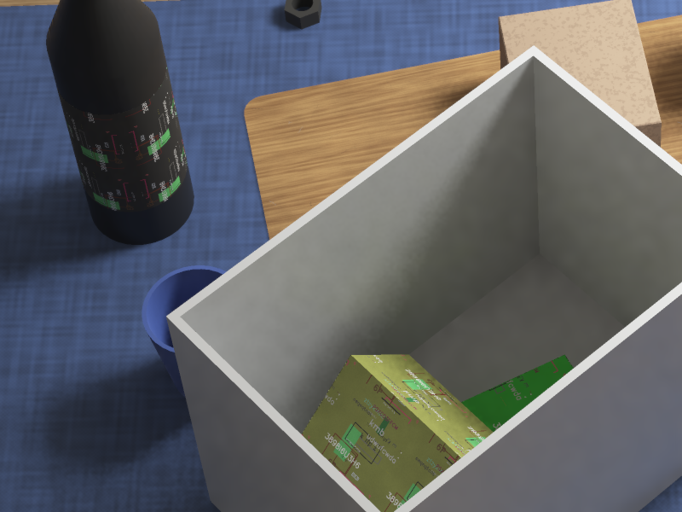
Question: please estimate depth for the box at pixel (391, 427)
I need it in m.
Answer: Approx. 1.66 m

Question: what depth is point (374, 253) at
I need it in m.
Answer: Approx. 1.68 m

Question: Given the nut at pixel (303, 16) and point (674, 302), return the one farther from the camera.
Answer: The nut at pixel (303, 16)

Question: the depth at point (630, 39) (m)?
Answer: Approx. 1.86 m

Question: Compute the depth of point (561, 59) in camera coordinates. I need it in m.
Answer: Approx. 1.85 m

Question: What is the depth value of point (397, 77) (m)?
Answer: Approx. 1.95 m

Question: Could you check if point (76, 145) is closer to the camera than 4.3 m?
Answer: Yes

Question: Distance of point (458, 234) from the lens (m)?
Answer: Approx. 1.74 m

